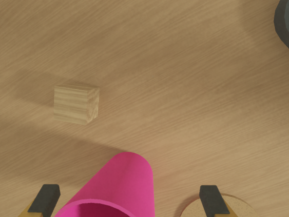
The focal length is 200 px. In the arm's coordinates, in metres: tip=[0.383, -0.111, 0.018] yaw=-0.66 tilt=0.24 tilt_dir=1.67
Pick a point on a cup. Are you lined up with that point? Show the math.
Cup: pixel (116, 191)
Where the gripper would land: (150, 128)
Offset right in the image: about -0.015 m
Offset up in the image: about -0.021 m
Image right, in the arm's axes = (cos(yaw), sin(yaw)) = (cos(-0.66), sin(-0.66)) = (0.790, -0.613)
Image up, in the arm's axes = (-sin(yaw), cos(yaw)) = (0.613, 0.790)
Move = offset right * image right + offset up * image up = -0.015 * (0.790, -0.613) + (-0.021) * (0.613, 0.790) = (-0.025, -0.007) m
Goal = tip + move = (0.383, -0.111) + (-0.025, -0.007) = (0.358, -0.118) m
Length of the move = sqrt((-0.025)^2 + (-0.007)^2) = 0.026 m
Lined up (within 0.02 m)? 0.026 >= 0.02, so no
